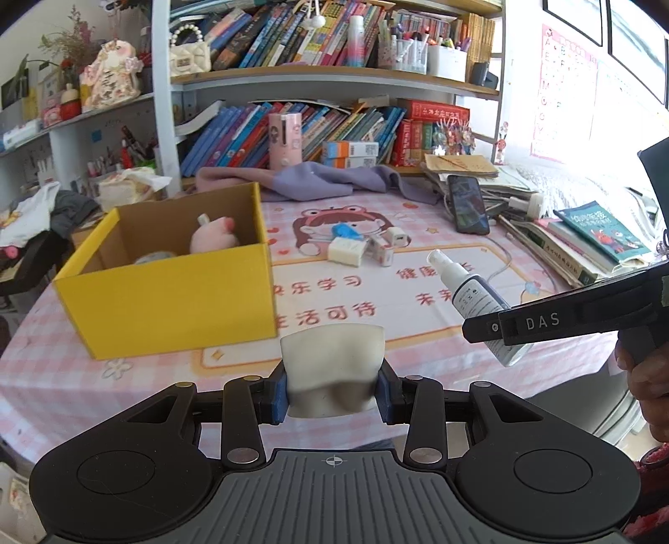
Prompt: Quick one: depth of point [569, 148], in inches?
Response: 45.8

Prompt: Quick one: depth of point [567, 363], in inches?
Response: 17.2

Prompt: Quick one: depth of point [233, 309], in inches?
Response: 12.2

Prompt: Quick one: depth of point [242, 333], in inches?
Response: 13.0

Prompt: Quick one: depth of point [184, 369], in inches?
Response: 11.8

